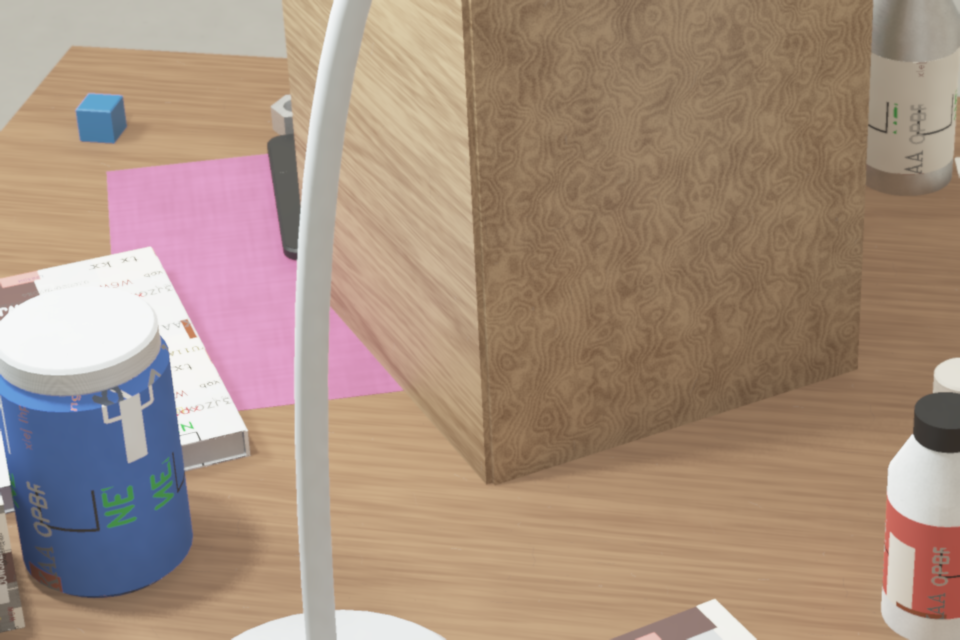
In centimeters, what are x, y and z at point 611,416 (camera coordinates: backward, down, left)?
(-127.6, 5.0, -6.8)

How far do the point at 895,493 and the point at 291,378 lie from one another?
0.382 m

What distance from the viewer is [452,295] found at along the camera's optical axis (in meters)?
1.234

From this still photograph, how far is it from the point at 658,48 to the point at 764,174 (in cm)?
10.4

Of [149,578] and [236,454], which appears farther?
[236,454]

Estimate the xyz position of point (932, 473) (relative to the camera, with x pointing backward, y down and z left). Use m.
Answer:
(-1.099, 0.068, -0.201)

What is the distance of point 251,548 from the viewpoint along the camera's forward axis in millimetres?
1226

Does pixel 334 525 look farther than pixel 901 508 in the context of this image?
Yes

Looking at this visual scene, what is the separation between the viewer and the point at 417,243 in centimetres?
126.0

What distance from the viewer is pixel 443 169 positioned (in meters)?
1.199

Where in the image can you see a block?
(101, 118)

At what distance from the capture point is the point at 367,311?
4.469 feet

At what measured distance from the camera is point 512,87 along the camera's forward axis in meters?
1.154

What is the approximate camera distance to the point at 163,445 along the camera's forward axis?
1171mm

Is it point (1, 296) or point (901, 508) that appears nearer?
point (901, 508)

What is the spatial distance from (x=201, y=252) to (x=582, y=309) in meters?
0.331

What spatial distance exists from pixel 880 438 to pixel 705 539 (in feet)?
0.417

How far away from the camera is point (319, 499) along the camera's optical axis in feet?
3.387
